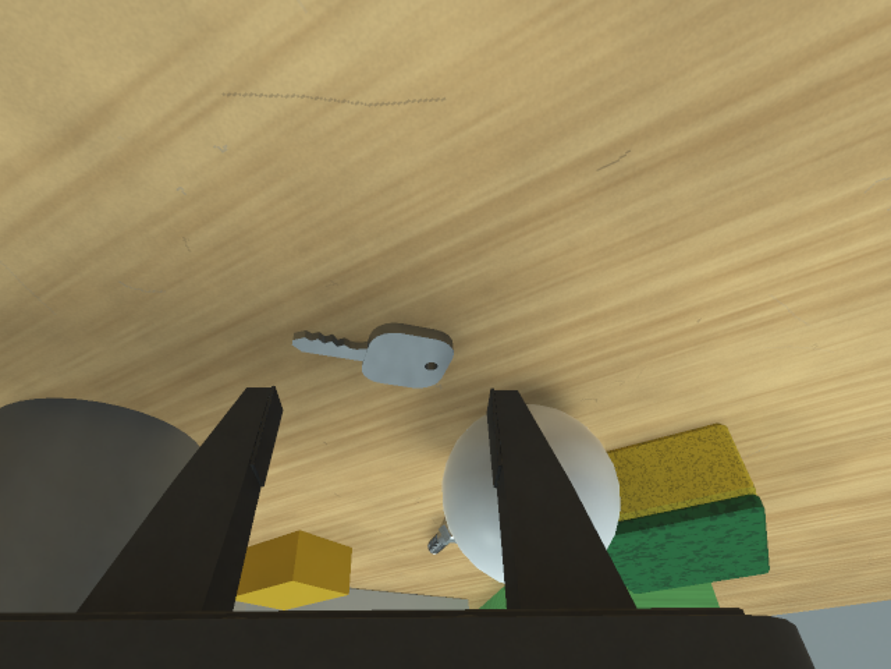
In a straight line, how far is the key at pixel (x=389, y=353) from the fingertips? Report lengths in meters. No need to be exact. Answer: 0.02 meters
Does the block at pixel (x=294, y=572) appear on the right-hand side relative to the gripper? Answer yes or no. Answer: No
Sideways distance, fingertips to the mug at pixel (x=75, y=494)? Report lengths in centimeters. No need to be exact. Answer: Left: 9 centimeters
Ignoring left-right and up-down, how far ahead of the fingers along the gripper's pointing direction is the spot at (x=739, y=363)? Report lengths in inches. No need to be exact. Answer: 1 inch
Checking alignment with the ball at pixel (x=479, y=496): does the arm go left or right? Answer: Right
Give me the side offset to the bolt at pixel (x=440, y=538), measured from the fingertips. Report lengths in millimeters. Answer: Right: 14 millimeters
